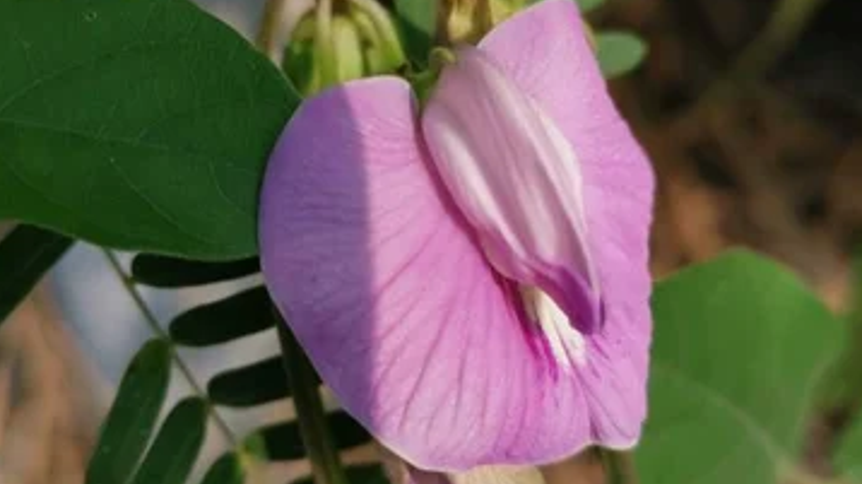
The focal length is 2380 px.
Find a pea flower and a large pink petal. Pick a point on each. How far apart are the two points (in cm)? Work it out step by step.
Pea flower: pixel (473, 263), depth: about 18.7 cm
Large pink petal: pixel (610, 201), depth: about 19.3 cm
Difference across the image: about 1.2 cm
Depth difference = 19.3 - 18.7 = 0.6 cm
Distance = sqrt(difference across the image^2 + depth difference^2) = sqrt(1.2^2 + 0.6^2) = 1.3 cm
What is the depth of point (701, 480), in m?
0.26
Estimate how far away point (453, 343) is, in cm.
18.5
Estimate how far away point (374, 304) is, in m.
0.18
